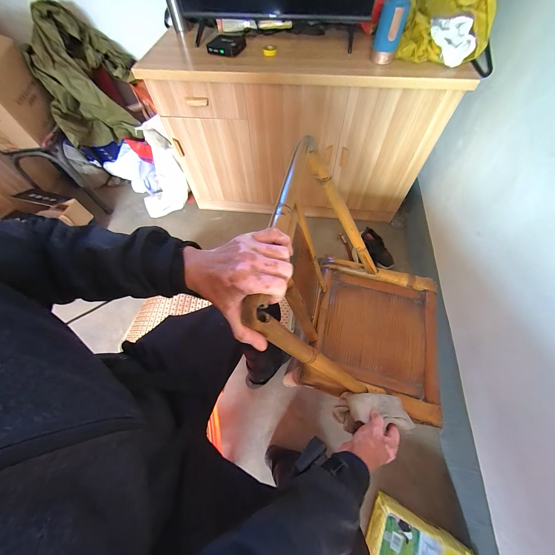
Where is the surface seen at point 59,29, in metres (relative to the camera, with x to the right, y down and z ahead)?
(-1.070, -1.218, 1.156)

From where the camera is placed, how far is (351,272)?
758mm

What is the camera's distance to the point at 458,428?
0.840m

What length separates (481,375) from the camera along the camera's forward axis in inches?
31.29

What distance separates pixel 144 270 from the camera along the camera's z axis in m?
0.310

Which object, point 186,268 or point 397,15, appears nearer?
point 186,268

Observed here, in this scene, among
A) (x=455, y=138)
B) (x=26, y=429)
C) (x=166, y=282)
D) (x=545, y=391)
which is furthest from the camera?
(x=455, y=138)

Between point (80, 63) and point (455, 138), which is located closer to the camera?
point (455, 138)

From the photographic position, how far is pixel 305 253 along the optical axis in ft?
1.649

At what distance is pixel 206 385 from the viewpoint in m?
0.511

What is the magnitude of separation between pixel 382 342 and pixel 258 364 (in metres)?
0.435

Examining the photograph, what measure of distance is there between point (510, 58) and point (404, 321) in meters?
0.915

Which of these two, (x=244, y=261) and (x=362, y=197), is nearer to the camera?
(x=244, y=261)

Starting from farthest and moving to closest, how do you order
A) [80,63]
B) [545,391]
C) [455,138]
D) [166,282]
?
1. [80,63]
2. [455,138]
3. [545,391]
4. [166,282]

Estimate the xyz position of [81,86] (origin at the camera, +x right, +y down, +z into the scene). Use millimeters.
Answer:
(-987, -961, 1184)

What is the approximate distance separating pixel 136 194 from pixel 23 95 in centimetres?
63.7

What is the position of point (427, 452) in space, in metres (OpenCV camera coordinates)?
(0.563, 0.653, 0.882)

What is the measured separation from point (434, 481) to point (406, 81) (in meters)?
1.425

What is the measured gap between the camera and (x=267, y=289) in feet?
0.929

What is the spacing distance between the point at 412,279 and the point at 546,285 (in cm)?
31.9

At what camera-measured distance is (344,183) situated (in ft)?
3.957

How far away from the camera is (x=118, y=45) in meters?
1.367

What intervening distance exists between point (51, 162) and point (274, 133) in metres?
1.424
